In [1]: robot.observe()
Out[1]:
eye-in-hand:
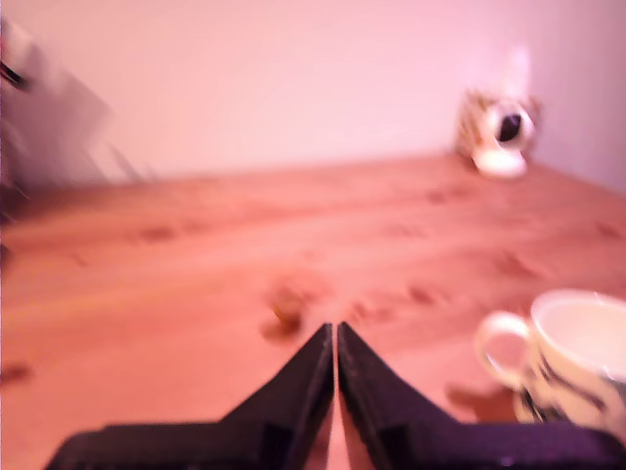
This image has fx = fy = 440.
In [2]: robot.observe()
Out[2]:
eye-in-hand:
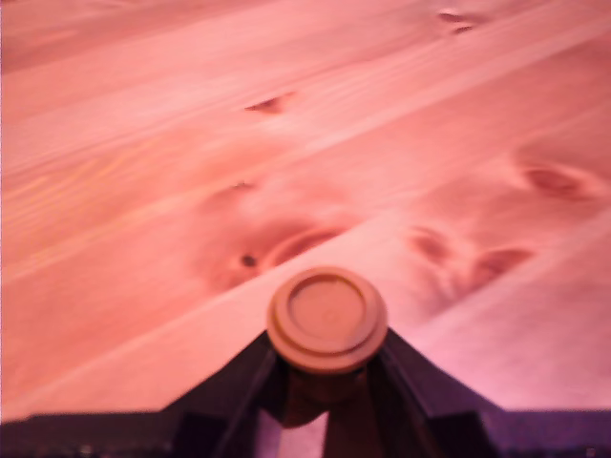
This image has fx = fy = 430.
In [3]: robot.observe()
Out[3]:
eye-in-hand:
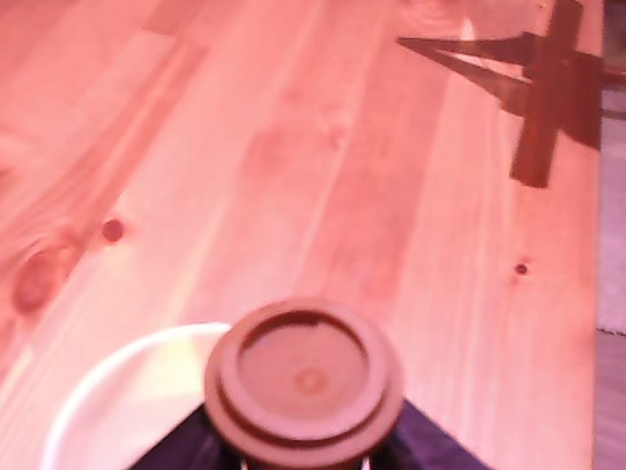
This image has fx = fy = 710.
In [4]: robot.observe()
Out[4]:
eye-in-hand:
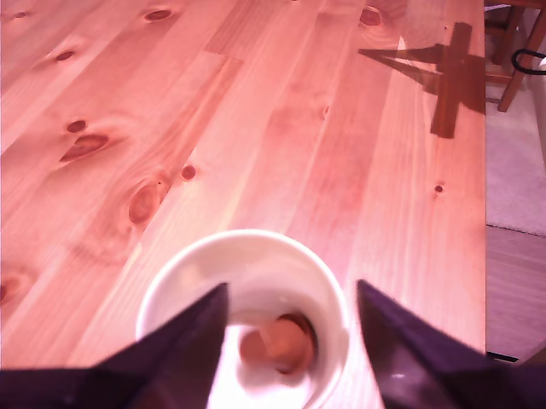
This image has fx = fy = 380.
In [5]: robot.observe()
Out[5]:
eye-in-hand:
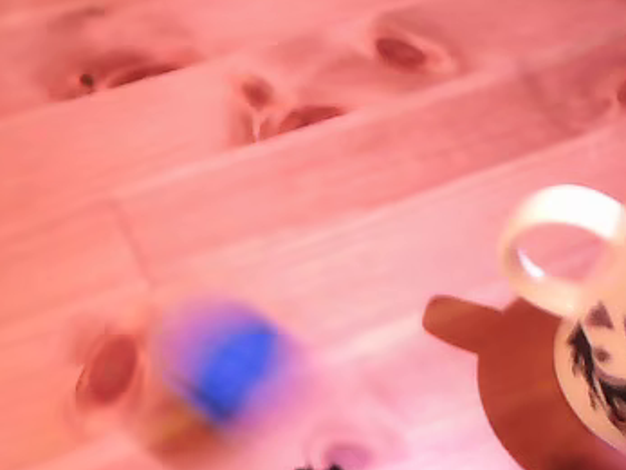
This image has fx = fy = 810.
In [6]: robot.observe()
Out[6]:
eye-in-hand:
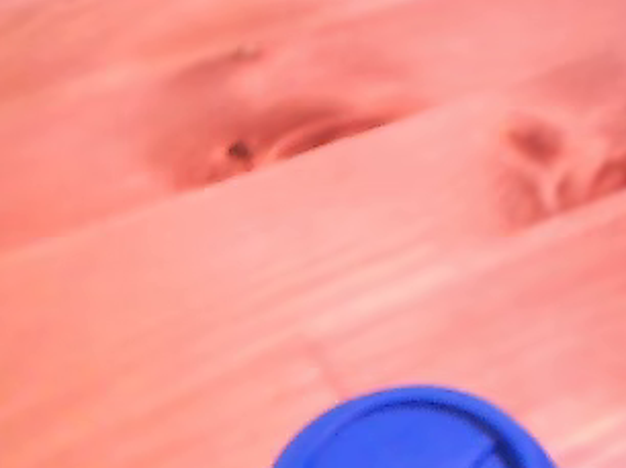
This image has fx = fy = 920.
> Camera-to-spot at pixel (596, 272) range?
The depth is 18.7 cm.
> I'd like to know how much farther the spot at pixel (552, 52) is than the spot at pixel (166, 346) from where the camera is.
6.5 cm behind.
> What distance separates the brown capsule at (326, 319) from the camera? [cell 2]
10.3 cm, roughly.
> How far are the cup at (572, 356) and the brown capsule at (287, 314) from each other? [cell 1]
roughly 22.8 cm
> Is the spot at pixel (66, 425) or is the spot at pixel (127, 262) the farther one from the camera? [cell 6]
The spot at pixel (127, 262) is more distant.
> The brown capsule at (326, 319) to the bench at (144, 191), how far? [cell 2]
Estimated: 11.3 cm.
